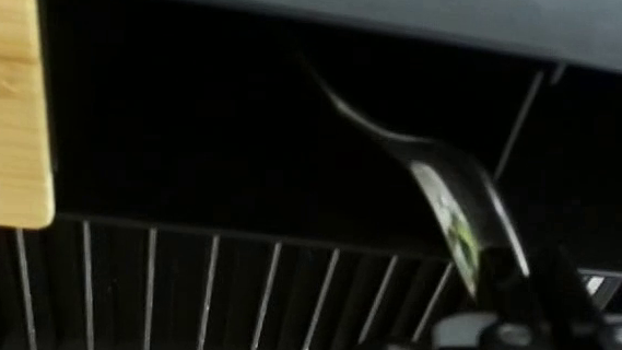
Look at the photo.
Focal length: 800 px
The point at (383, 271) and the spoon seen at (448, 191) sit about 184 millimetres from each other.
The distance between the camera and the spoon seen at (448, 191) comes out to 172 millimetres.
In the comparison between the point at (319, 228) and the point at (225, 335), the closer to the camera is the point at (319, 228).
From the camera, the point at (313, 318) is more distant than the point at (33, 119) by 212 millimetres.
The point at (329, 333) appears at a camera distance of 382 millimetres.
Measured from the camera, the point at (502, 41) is 146 millimetres away.
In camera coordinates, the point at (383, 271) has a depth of 352 millimetres.
